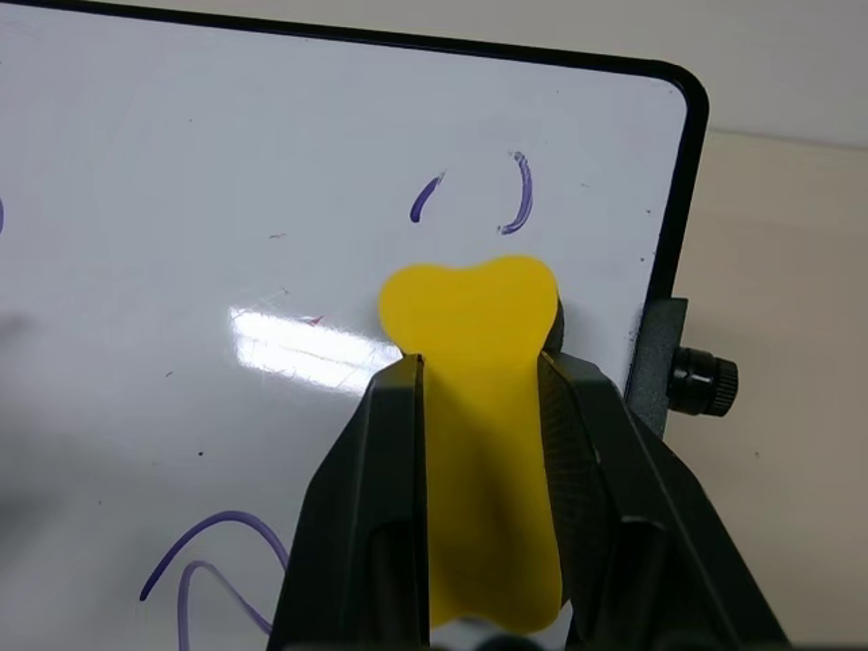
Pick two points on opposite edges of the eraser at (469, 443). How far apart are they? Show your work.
True size: about 6.5 cm
Opposite edges: (467, 268), (472, 615)
Apparent size = sqrt((472 - 467)^2 + (615 - 268)^2) = 347 px
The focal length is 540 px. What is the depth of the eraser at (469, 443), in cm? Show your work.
Distance = focal length * true size / apparent size = 540 * 6.5 / 347 = 10.1 cm
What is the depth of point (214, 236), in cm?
13.8
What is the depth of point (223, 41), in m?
0.158
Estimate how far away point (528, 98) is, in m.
0.136
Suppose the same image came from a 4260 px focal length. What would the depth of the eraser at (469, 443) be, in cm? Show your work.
Distance = focal length * true size / apparent size = 4260 * 6.5 / 347 = 79.8 cm
